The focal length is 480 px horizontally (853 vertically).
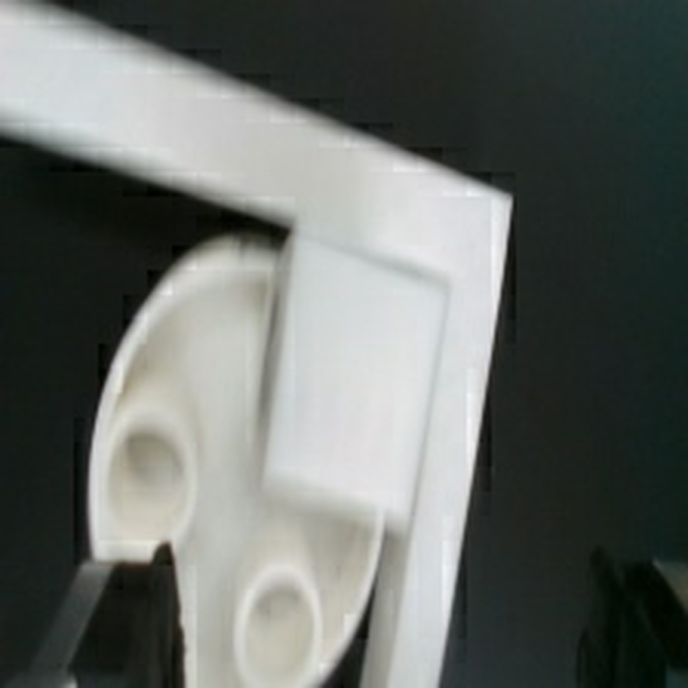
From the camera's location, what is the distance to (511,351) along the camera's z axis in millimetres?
213

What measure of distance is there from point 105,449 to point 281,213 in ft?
0.23

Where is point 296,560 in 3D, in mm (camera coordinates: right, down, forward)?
(-20, 47, 182)

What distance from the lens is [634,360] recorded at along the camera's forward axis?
22.5cm

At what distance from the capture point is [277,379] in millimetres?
105

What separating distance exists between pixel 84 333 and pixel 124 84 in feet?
0.20

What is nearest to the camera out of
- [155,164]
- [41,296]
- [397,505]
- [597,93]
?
[397,505]

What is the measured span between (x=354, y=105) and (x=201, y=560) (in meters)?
0.12

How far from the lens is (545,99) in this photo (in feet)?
0.66

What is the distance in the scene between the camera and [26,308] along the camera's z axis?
0.18 m

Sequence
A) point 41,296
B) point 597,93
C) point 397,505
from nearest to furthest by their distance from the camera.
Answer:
point 397,505
point 41,296
point 597,93

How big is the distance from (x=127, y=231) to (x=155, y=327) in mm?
29

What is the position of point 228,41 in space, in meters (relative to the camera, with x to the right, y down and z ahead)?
(-0.044, -0.061, 0.176)

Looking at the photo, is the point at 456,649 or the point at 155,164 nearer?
the point at 155,164

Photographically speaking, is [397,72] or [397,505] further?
[397,72]

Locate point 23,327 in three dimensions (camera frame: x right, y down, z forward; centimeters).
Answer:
(-11.8, -0.2, 17.6)

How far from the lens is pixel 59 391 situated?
7.14 inches

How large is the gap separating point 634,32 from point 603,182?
3.7cm

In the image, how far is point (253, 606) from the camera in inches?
7.59

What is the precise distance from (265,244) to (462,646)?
13.8 cm

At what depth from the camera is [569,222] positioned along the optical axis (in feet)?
0.69

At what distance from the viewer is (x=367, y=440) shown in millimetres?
108

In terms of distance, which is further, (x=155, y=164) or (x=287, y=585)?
(x=287, y=585)
